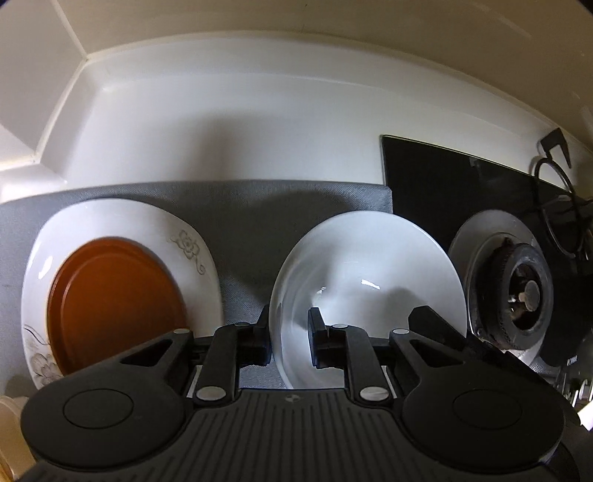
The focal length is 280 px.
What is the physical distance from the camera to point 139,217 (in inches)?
7.61

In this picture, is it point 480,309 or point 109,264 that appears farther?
point 480,309

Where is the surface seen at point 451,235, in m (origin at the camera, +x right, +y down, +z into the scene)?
(0.160, -0.013, 0.254)

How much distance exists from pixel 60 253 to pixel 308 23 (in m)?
0.327

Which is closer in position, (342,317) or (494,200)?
(342,317)

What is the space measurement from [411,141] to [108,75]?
37.5 centimetres

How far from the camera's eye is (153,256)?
0.657ft

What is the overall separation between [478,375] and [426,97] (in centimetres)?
33.4

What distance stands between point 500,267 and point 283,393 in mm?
261

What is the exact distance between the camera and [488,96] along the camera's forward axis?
25.7 centimetres

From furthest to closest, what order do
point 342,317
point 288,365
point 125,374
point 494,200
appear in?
point 494,200
point 342,317
point 288,365
point 125,374

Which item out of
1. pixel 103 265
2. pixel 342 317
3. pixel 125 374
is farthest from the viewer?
pixel 103 265

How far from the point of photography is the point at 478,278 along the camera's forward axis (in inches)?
9.46

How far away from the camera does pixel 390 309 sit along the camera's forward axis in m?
0.170

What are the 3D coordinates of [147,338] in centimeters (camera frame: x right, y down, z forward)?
(-12.1, 7.4, 19.8)

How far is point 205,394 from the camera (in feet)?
0.198

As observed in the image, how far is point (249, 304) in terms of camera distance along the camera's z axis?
22.2 cm

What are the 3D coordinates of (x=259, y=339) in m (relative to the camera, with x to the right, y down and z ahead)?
(-0.013, 0.035, 0.102)

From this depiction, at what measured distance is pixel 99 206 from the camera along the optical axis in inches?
7.38

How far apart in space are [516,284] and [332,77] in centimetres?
30.2

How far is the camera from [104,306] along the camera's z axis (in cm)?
19.7

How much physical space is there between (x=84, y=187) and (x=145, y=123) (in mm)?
96
